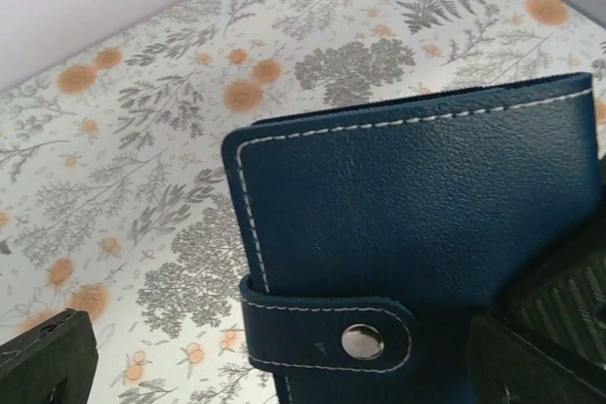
Q1. how far to the card holder at (402, 196) from the fingertips
A: 58 millimetres
B: 41 millimetres
A1. B

